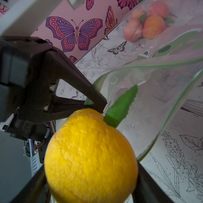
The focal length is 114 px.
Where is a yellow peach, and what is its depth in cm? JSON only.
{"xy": [89, 154], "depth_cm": 6.7}
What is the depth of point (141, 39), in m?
0.459
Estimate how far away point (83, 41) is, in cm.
63.9
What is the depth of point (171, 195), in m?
0.224
